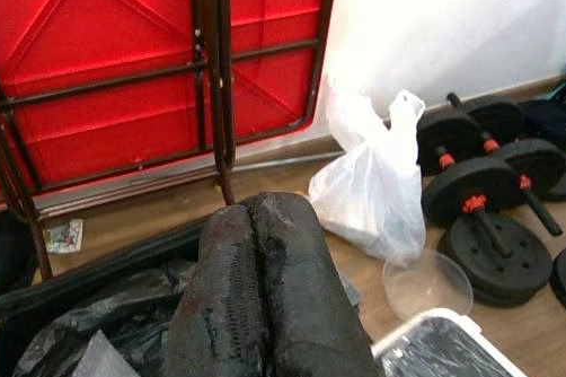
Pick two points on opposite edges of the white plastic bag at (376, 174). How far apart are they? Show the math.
Physical size ≈ 20.2 cm
Opposite edges: (322, 168), (421, 179)
Apparent size = sqrt((421 - 322)^2 + (179 - 168)^2) = 100 px
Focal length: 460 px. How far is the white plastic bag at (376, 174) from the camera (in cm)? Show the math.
Depth = focal length * physical size / apparent size = 460 * 20.2 / 100 = 92.9 cm
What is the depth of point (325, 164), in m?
1.198
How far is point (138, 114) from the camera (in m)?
0.864
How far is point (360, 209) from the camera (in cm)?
99.3
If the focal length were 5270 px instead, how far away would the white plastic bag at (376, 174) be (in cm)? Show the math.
Depth = focal length * physical size / apparent size = 5270 * 20.2 / 100 = 1064.5 cm
